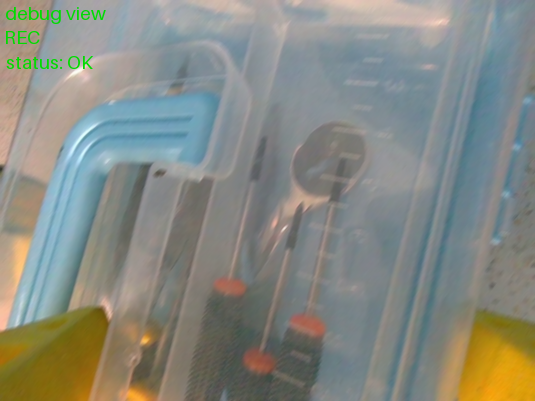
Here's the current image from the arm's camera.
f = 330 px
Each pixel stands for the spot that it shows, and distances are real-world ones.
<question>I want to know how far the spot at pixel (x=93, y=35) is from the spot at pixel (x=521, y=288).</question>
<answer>Around 35.6 centimetres.</answer>
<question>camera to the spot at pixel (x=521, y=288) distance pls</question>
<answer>Roughly 15.1 centimetres.</answer>
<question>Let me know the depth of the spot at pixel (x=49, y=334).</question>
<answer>7.5 centimetres or so.</answer>
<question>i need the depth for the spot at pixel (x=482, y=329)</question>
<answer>7.7 centimetres or so.</answer>
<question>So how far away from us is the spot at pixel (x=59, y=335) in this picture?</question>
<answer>The depth is 7.6 centimetres.</answer>
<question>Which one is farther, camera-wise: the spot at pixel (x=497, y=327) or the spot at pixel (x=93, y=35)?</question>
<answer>The spot at pixel (x=93, y=35) is the more distant one.</answer>
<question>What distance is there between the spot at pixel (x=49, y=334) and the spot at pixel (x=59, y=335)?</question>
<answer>I get 0.2 centimetres.</answer>
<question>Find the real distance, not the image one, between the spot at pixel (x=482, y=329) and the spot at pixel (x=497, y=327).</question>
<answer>The distance is about 0.3 centimetres.</answer>
